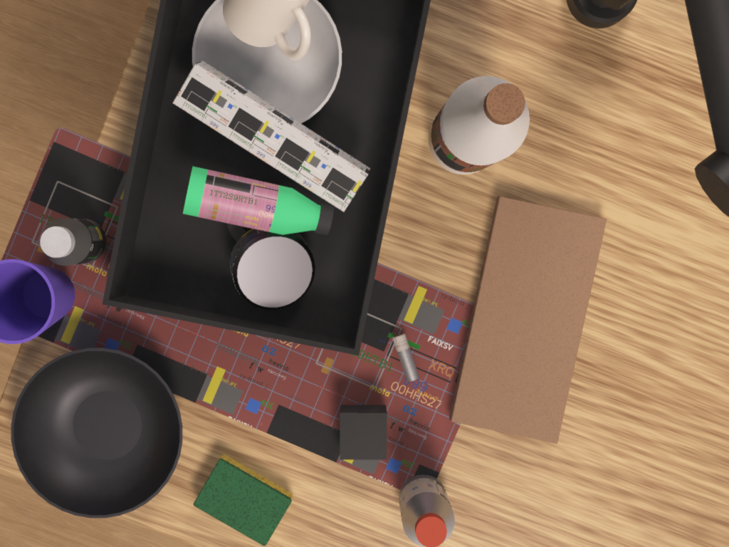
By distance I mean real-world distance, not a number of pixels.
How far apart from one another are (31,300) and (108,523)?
0.993m

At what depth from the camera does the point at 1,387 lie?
1.941 metres

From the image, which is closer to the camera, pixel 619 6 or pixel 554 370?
pixel 619 6

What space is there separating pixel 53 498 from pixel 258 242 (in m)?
0.341

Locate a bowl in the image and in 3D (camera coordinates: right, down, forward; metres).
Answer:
(97,433), at (-0.286, 0.171, 1.086)

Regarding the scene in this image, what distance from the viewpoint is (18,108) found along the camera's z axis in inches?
75.58

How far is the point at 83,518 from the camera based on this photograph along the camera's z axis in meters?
1.953

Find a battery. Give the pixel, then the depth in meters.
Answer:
(406,357), 1.075 meters

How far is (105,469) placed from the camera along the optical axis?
42.76 inches

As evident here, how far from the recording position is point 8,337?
98.0 cm

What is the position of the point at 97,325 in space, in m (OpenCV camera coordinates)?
(-0.285, 0.055, 1.085)

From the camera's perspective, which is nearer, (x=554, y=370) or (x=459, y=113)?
(x=459, y=113)

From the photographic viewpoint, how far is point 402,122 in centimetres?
100.4

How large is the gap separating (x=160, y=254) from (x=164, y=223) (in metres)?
0.033

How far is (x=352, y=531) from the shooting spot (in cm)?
109.7

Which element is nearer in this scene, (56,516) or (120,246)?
(120,246)

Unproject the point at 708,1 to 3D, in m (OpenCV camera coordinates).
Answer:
(0.234, -0.185, 0.692)

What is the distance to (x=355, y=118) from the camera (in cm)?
107.5

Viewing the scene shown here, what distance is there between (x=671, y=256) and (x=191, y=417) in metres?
0.542
